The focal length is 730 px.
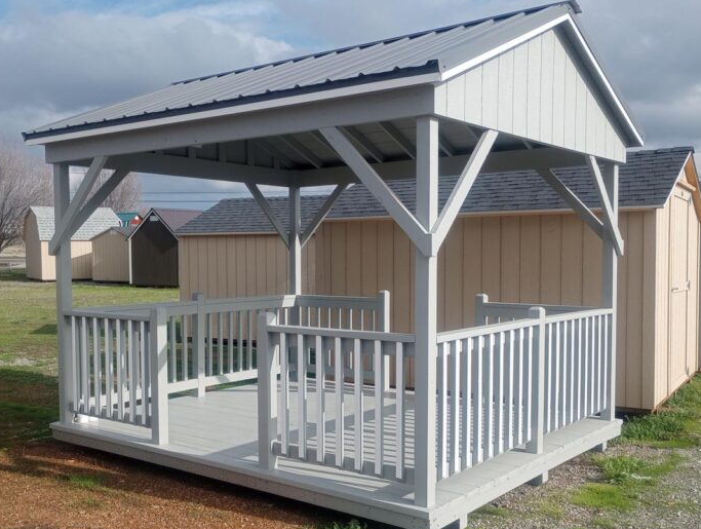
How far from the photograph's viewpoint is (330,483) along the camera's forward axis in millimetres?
4463

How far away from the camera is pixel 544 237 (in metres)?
7.99

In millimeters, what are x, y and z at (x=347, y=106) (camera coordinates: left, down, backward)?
(19, -943, -4360)

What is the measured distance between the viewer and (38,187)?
132 feet

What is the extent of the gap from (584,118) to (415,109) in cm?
220

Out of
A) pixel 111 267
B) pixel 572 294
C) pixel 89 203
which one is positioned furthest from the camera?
pixel 111 267

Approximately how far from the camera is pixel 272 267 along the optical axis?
40.1 ft

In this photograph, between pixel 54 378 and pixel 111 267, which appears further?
pixel 111 267

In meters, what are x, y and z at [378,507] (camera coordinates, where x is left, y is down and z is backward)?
(-0.16, 1.38, -4.17)

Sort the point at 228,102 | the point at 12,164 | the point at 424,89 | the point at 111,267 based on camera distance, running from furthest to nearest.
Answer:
1. the point at 12,164
2. the point at 111,267
3. the point at 228,102
4. the point at 424,89

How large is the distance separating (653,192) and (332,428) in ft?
13.8

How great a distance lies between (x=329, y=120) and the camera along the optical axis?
4429mm

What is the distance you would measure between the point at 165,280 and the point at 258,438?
22.8 m

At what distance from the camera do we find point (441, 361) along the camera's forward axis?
429cm

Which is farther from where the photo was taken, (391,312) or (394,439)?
(391,312)

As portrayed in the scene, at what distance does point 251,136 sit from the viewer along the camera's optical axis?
16.0 feet

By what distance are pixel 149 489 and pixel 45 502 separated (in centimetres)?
67

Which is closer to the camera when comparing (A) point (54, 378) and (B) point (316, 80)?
(B) point (316, 80)

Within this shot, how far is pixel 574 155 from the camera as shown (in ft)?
19.8

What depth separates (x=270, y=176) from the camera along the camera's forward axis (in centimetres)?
781

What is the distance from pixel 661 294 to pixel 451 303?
225 centimetres

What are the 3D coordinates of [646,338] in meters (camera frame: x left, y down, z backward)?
(-3.00, 0.75, -7.51)

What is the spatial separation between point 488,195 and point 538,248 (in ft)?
2.90
